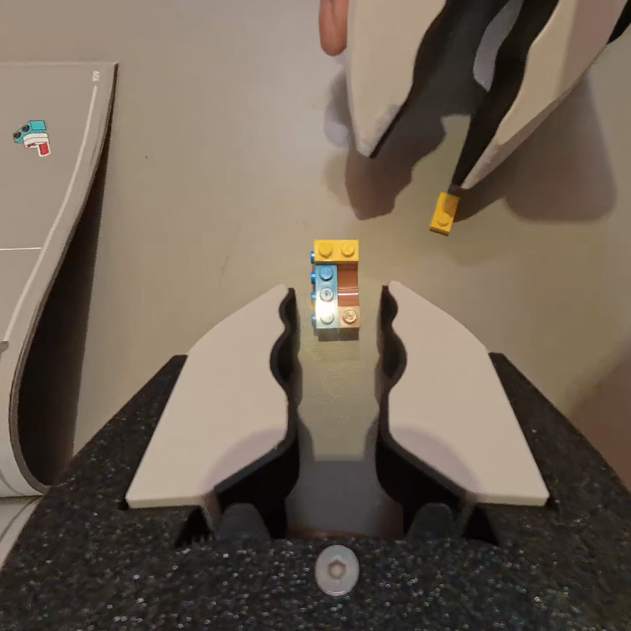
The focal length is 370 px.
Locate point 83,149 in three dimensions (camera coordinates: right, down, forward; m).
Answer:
(-0.093, -0.067, 0.159)

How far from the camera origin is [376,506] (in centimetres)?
13.1

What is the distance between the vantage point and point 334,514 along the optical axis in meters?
0.132

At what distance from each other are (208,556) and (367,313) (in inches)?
4.15

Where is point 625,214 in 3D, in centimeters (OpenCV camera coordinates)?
(13.1, -4.2, 14.8)

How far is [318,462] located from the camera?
0.135m

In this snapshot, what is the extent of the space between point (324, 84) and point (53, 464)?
186 mm

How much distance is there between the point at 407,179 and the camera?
6.14 inches

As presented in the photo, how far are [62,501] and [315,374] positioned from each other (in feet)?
0.290

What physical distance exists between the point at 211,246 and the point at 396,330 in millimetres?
90

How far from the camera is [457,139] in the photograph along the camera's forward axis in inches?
6.24

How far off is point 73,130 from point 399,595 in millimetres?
195

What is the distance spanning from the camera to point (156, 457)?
71mm

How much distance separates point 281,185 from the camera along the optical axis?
0.158 metres

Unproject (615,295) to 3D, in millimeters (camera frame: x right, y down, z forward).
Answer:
(121, -8, 141)

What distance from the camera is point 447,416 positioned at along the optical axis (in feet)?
0.246

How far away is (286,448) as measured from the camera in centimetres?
7.2

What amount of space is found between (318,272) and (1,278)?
0.106 meters
